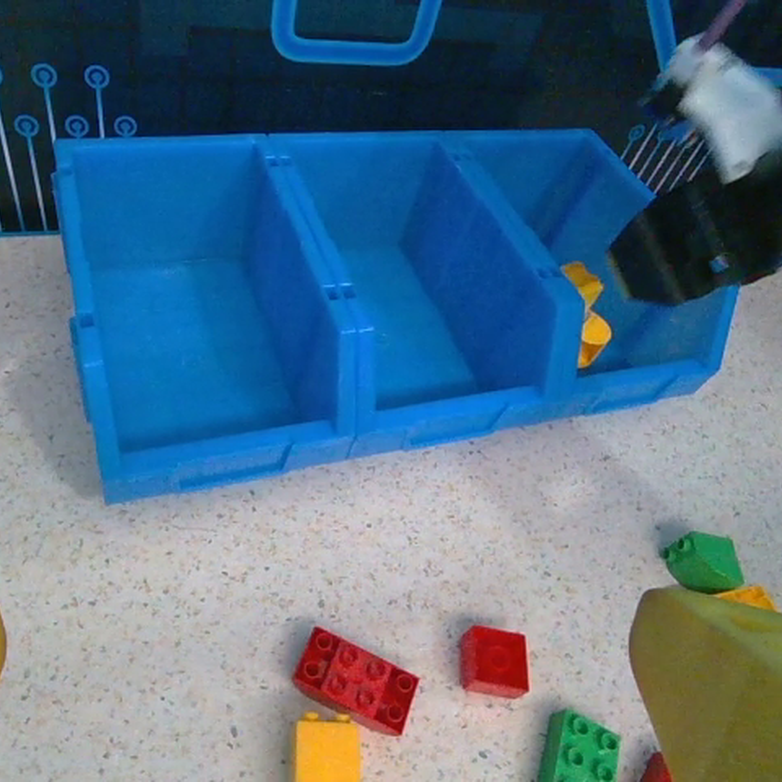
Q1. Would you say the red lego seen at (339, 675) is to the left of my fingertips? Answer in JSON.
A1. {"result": false}

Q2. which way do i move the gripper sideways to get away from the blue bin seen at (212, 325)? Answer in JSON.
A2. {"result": "right"}

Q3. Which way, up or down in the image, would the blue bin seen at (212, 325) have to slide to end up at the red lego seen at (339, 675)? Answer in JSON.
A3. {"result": "down"}

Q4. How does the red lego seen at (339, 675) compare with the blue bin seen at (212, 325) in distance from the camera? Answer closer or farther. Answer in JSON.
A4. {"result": "closer"}

